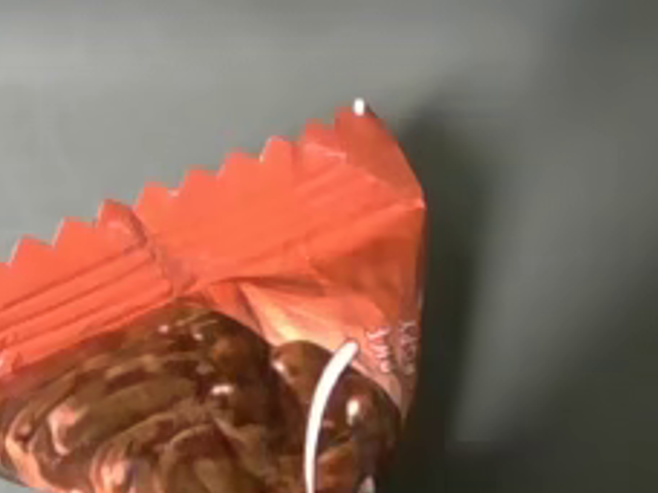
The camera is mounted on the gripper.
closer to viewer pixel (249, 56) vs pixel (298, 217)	Pixel (298, 217)
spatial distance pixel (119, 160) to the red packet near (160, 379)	3.3 cm
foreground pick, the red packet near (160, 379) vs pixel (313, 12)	The red packet near (160, 379)
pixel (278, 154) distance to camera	8.9 cm
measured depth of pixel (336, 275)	8.7 cm
